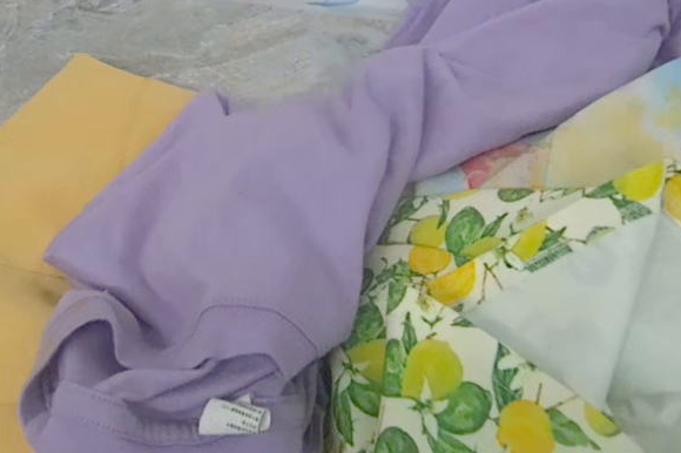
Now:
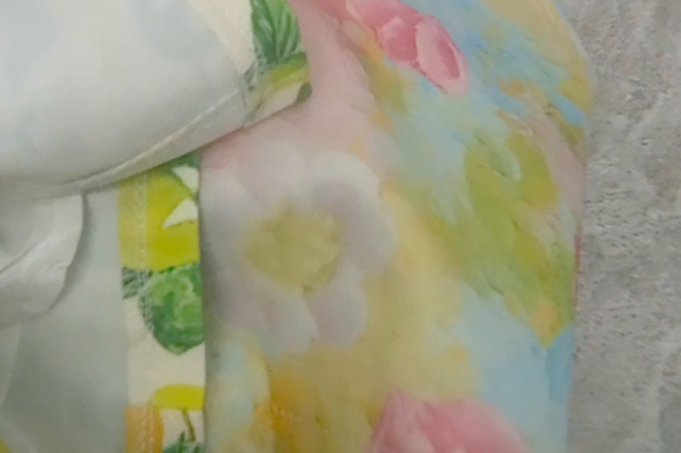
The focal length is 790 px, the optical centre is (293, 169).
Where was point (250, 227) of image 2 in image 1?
out of view
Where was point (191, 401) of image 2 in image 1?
out of view
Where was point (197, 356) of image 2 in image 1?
out of view
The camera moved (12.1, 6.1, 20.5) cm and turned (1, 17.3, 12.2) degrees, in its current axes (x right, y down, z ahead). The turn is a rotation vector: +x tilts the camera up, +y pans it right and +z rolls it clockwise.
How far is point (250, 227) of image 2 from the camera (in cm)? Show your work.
In image 1: out of view, so can't triangulate
Depth ≈ 16.3 cm
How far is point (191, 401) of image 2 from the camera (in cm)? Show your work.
In image 1: out of view, so can't triangulate
Depth ≈ 17.3 cm
